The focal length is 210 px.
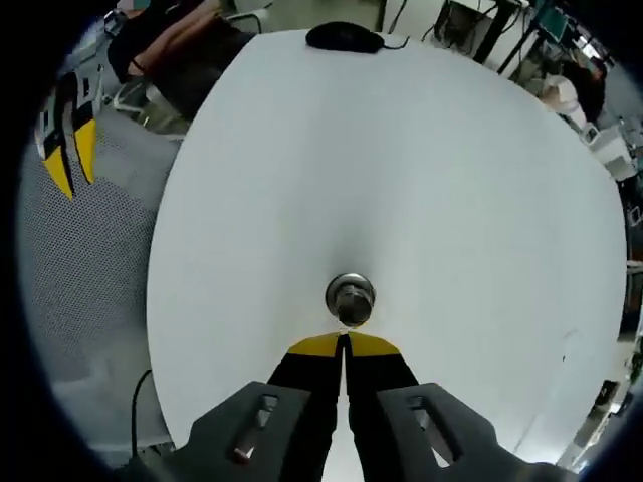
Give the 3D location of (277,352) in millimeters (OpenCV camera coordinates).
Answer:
(-52, 101, 165)

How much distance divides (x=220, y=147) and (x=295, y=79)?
0.415ft

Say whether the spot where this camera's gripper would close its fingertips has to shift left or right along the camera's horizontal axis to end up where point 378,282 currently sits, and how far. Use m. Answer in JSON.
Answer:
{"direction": "right", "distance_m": 0.024}

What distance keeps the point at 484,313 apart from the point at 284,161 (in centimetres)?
25.1

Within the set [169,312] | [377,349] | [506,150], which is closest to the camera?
[377,349]

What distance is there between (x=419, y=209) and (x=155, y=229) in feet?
0.962

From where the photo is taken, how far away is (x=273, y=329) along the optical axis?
168 millimetres

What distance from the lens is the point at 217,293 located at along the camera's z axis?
17.3 cm

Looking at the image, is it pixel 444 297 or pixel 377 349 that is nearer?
pixel 377 349

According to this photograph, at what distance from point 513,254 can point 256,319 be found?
0.896ft

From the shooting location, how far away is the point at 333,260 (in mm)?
177

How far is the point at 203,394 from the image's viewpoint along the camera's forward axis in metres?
0.155

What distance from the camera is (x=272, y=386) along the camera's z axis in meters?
0.059

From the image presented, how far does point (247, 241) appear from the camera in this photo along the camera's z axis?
0.592ft

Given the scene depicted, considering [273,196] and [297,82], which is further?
[297,82]

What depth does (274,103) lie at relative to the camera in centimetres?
20.4

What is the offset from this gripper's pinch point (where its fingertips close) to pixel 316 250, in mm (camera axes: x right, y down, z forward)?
(-28, -46, 51)

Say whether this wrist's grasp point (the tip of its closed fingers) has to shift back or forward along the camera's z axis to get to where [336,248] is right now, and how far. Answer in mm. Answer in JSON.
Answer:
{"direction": "forward", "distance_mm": 51}

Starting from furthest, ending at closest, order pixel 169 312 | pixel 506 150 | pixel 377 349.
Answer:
pixel 506 150, pixel 169 312, pixel 377 349

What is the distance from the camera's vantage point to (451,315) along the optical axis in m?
0.168

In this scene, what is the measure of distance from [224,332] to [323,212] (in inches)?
5.81

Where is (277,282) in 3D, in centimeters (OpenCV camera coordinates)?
(-5.0, 3.7, 17.4)

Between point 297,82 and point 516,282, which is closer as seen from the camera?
point 516,282

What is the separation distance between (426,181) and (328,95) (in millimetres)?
146

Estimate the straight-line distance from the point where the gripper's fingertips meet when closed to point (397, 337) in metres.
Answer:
0.064

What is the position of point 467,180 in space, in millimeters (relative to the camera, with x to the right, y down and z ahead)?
(138, -62, 187)

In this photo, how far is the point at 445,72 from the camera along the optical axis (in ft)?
0.701
